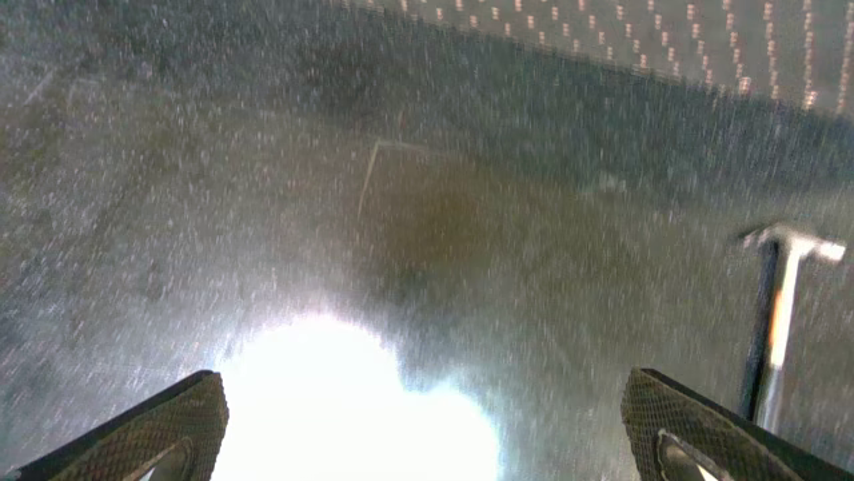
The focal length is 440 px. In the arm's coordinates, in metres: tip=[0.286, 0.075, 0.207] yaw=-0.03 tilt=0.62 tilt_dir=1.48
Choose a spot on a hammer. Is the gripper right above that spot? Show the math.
Hammer: pixel (773, 321)
Where the gripper would land: (413, 324)
Offset right in the picture ≈ 0.261 m
Offset up in the picture ≈ 0.009 m
Picture right, in the arm's axes = (cos(yaw), sin(yaw)) = (cos(-0.03), sin(-0.03)) = (1.000, -0.030)
Picture up, in the arm's axes = (-sin(yaw), cos(yaw)) = (0.030, 1.000)
Move = offset right × picture right + offset up × picture up = 0.261 × (1.000, -0.030) + 0.009 × (0.030, 1.000) = (0.261, 0.001) m
New position = tip + move = (0.286, 0.075) + (0.261, 0.001) = (0.547, 0.076) m
Length of the move = √(0.261² + 0.001²) = 0.261 m
Lined up (within 0.02 m)? 0.261 ≥ 0.02, so no
